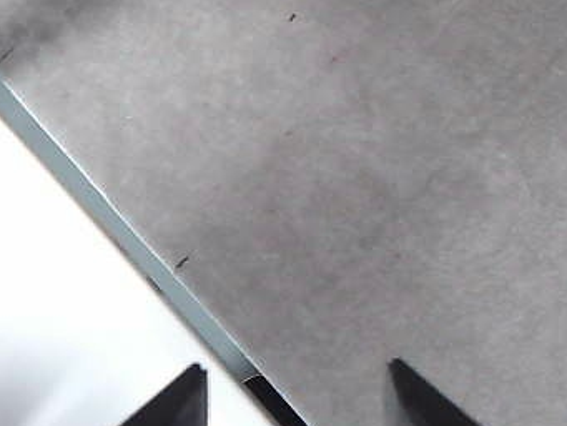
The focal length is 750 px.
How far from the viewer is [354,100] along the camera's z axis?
399 millimetres

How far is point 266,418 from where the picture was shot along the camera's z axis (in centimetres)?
35.3

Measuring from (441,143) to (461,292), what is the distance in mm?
77

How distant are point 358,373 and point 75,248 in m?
0.182

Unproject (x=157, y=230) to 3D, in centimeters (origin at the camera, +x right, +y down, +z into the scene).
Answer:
(-7.0, 1.0, 41.4)

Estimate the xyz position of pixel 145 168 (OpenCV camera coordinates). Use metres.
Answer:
(-0.080, -0.025, 0.433)

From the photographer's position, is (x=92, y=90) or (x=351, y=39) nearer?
(x=351, y=39)

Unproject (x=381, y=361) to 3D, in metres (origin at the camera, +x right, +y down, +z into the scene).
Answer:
(0.045, 0.068, 0.341)

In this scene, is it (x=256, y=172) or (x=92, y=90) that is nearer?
(x=256, y=172)

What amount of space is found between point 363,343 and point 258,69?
0.174 metres

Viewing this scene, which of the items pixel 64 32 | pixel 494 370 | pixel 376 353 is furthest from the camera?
pixel 64 32

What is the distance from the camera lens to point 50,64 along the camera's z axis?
0.495m

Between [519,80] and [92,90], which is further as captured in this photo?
[92,90]

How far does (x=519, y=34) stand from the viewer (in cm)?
37.9

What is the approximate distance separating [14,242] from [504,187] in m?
0.281

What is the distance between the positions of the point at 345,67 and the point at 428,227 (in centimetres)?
10.8

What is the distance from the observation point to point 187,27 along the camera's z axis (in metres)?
0.464

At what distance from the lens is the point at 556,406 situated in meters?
0.308

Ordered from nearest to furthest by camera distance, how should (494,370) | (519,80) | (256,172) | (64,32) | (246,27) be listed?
(494,370), (519,80), (256,172), (246,27), (64,32)

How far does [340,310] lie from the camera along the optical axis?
0.357m

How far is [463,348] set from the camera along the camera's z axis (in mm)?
330

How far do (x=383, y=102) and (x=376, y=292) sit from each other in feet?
0.339

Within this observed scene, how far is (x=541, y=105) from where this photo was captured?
36.0cm
